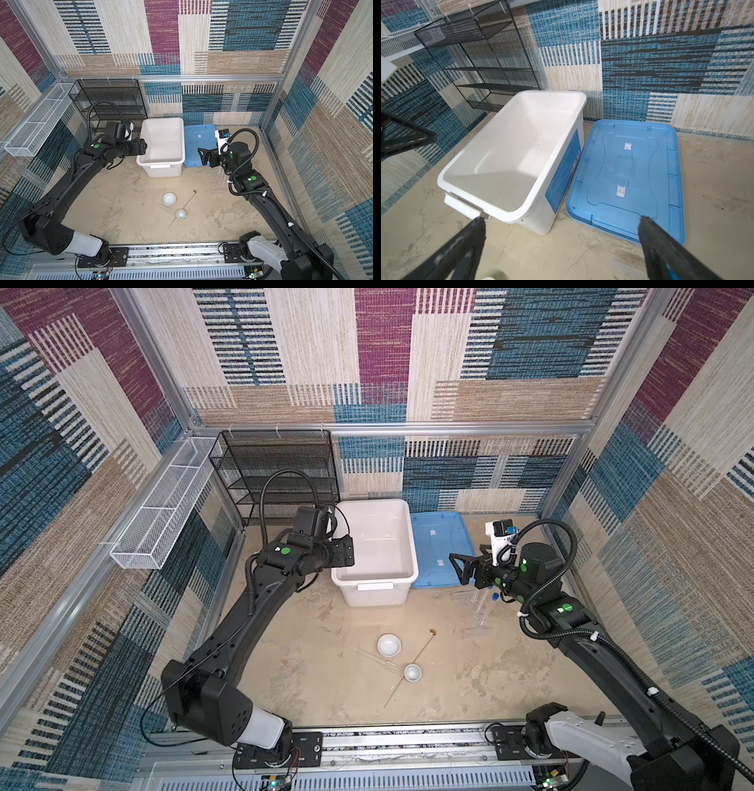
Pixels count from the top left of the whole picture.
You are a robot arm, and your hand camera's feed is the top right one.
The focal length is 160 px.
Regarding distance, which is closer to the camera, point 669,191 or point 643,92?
point 669,191

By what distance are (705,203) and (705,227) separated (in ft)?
0.164

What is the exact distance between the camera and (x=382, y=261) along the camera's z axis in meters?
0.406

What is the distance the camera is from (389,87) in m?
0.529

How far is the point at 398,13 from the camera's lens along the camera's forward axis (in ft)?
1.706

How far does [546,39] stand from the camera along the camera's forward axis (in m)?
0.493

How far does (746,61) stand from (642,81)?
202 mm

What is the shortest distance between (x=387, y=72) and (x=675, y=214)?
1.848ft

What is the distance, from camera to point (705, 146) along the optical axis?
0.435 metres

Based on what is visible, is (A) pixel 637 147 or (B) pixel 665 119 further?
(B) pixel 665 119

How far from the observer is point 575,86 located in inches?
22.21

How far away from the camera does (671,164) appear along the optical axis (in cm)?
41.4

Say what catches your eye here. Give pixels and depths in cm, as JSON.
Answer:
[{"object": "large white bin", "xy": [440, 179], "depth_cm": 31.3}]

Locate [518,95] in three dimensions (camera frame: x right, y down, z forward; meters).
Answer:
(-0.153, -0.132, 0.486)

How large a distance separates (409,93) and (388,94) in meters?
0.058

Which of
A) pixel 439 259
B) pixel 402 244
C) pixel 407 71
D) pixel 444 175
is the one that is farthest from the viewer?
pixel 407 71

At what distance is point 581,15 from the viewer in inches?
16.17

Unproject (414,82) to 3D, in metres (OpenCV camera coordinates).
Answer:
(-0.590, -0.207, 0.584)
